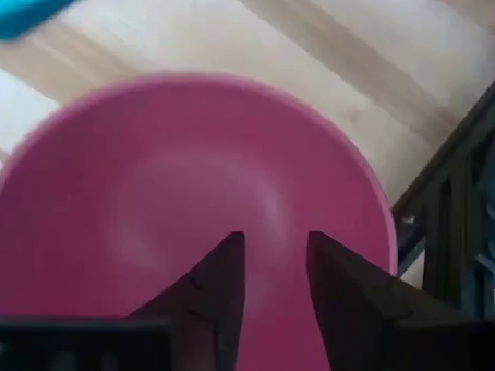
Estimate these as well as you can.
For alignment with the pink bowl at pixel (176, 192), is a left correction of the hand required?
Yep
